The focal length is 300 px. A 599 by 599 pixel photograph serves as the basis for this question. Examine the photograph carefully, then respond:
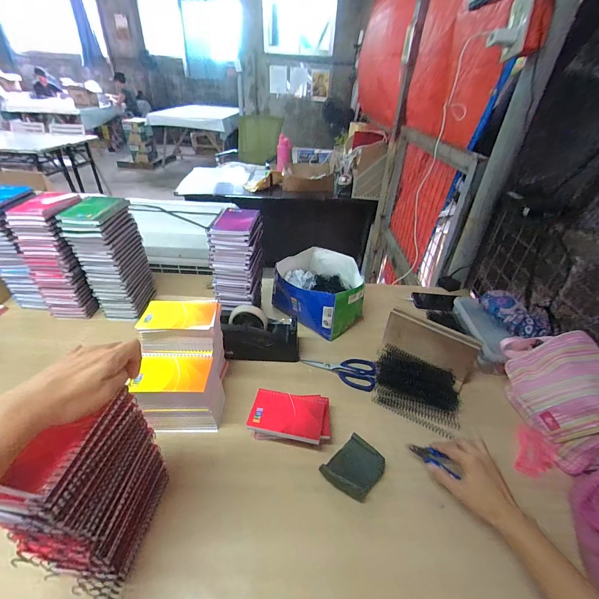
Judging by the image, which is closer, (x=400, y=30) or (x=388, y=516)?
(x=388, y=516)

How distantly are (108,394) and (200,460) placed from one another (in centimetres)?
28.3

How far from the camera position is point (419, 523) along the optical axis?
0.486 metres

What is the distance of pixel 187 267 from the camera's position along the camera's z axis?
104.3 cm

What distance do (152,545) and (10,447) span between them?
29.8 cm

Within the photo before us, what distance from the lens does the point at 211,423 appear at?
0.566 meters

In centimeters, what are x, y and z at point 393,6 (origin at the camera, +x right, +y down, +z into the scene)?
(64.0, -199.6, 206.5)

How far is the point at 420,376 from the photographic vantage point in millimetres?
684

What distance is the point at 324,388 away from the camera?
0.670m

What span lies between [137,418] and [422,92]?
181.8cm

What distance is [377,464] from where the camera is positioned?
1.700 feet

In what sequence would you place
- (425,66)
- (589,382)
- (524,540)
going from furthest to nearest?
(425,66)
(589,382)
(524,540)

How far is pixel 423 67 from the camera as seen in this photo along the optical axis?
1.440 m

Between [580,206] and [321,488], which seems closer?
[321,488]

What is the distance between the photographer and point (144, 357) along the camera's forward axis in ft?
1.828

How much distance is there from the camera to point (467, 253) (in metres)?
1.008

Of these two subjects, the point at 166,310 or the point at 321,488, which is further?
the point at 166,310

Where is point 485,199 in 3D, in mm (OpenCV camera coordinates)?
(559, -301, 908)

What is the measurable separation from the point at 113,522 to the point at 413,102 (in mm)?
2033

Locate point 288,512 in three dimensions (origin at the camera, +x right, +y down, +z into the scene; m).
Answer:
(-0.017, 0.335, 0.477)

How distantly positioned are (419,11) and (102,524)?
7.395ft

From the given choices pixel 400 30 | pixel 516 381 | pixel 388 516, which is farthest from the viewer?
pixel 400 30

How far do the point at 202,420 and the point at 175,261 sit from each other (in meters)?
0.637
